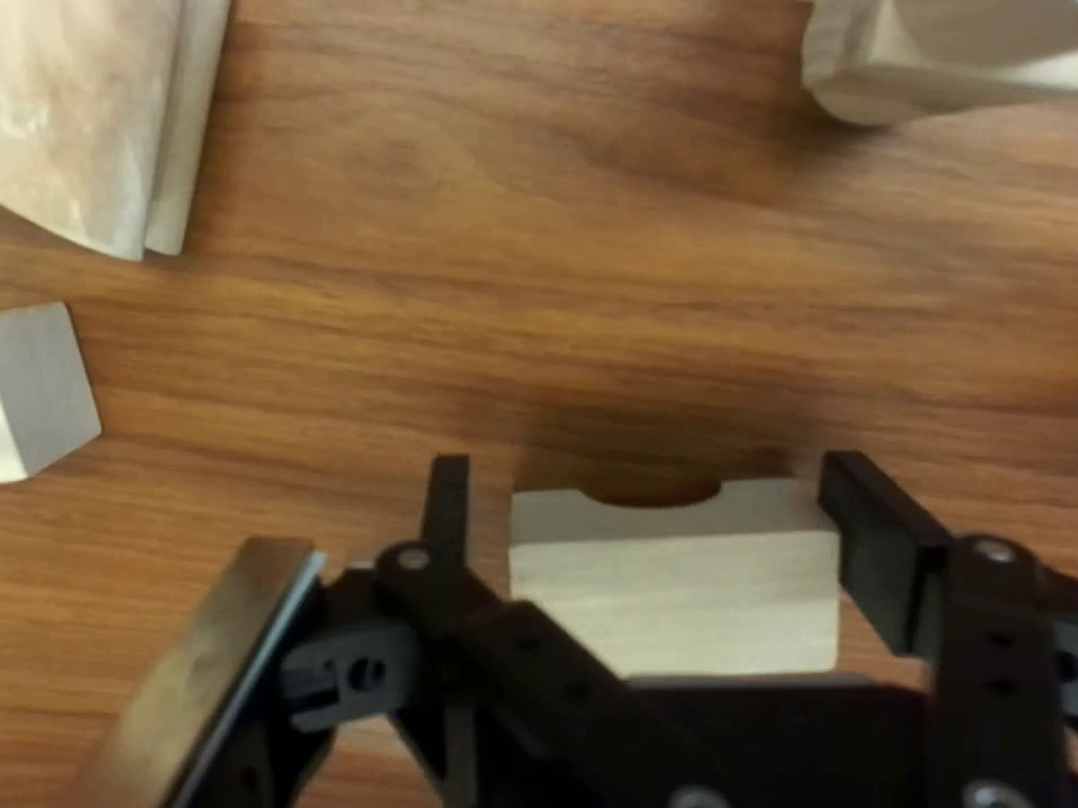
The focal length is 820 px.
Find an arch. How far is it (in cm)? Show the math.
Pixel: (676, 602)
Edge pixels: (512, 589), (838, 573)
Size in pixels = sqrt((838 - 512)**2 + (589 - 573)**2) = 326 px
Real size ~ 6.1 cm
Distance from the camera = focal length * real size / size in pixels = 820 * 6.1 / 326 = 15.3 cm
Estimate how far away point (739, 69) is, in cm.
16.3
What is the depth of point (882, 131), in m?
0.164
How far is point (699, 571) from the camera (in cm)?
15.4
